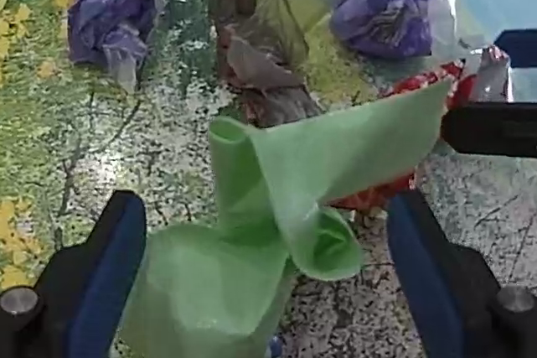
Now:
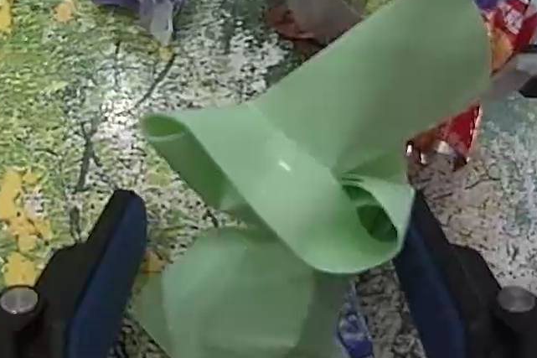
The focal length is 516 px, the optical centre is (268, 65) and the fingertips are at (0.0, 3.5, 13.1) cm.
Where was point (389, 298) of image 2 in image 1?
[326, 298]
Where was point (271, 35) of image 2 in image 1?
[221, 82]
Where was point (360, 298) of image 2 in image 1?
[299, 297]
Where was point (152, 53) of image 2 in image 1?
[120, 101]
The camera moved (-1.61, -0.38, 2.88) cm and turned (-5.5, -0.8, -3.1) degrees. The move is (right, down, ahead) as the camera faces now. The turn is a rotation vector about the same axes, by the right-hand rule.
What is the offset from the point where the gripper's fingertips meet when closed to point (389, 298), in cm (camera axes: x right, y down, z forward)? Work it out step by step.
Match in image 1: (326, 298)
Lens distortion: too large to triangulate
Depth by eye ≈ 12.6 cm
Right of the camera ≈ 3.3 cm
Down from the camera ≈ 6.3 cm
Offset = (right, down, depth) − fingertips = (3.3, 6.3, 12.6) − (0.0, 3.5, 13.1) = (3.3, 2.8, -0.5) cm
Between the fingers? no
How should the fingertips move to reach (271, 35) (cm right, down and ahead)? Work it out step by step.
Match in image 1: (221, 82)
Lens distortion: small
With the camera's turn undone = (221, 82) rotated by (5.5, 0.8, 3.1) degrees = (229, 30)
Shift in x = 229 − 271 = -42 px
Pixels from centre = 229 − 268 = -39 px
Depth = (focal length × move right − pixels from centre × move ahead) / shift = (516 × (-1.61) − (-39) × 2.88) / (-42) = (-830.76 − (-112.32)) / (-42) = -718.44 / (-42) = 17.1 cm
Right of the camera = (x − centre x) × depth / focal length = (271 − 268) × 17.1 / 516 = 0.1 cm
Down from the camera = (y − centre y) × depth / focal length = (35 − 65) × 17.1 / 516 = -1.0 cm
Offset = (right, down, depth) − fingertips = (0.1, -1.0, 17.1) − (0.0, 3.5, 13.1) = (0.1, -4.5, 4.0) cm
Between the fingers? no
